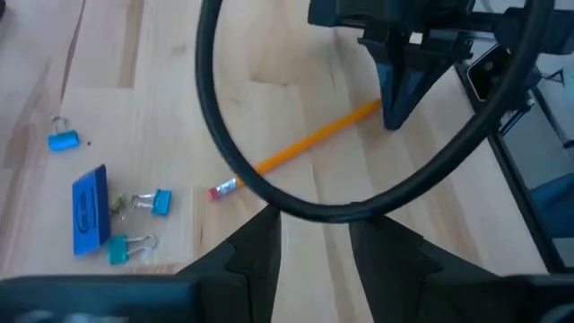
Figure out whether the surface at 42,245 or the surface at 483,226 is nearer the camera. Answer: the surface at 42,245
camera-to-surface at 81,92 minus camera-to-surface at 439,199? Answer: -3.5 cm
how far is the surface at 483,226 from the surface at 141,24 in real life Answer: 33.5 cm
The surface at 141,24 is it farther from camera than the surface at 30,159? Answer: yes
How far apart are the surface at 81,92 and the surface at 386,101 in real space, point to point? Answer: 23.4 cm
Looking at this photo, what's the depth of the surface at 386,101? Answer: 24.6 cm
